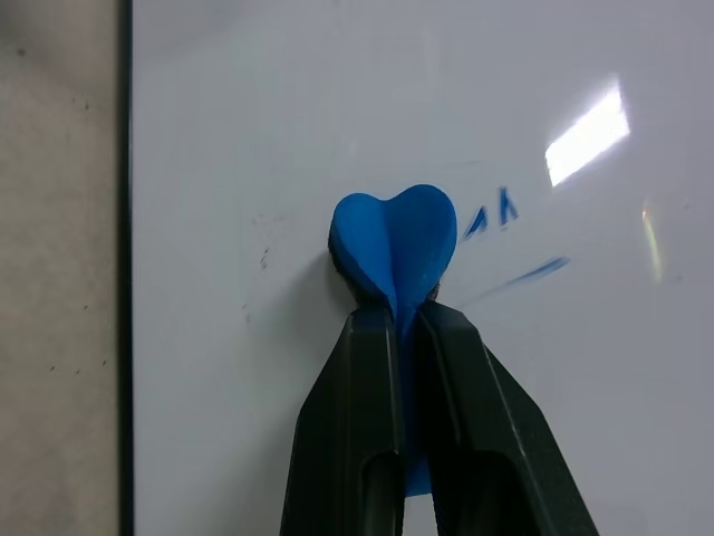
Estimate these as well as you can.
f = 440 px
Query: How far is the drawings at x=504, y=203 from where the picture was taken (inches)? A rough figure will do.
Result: 5 inches.
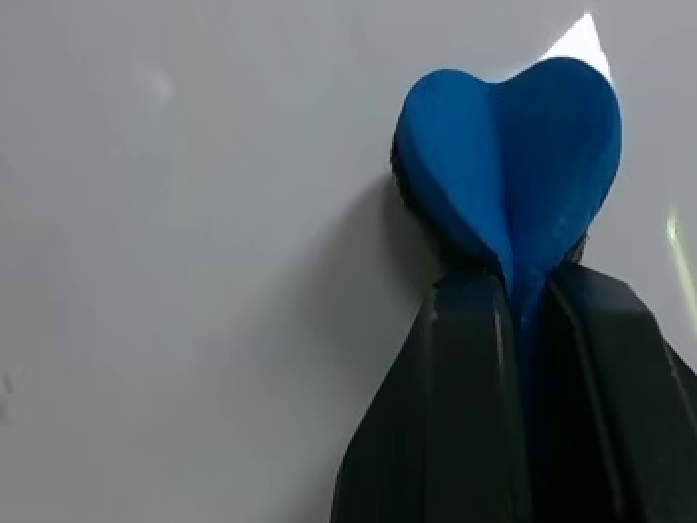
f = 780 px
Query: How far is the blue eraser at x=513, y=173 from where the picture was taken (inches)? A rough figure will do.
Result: 4 inches.
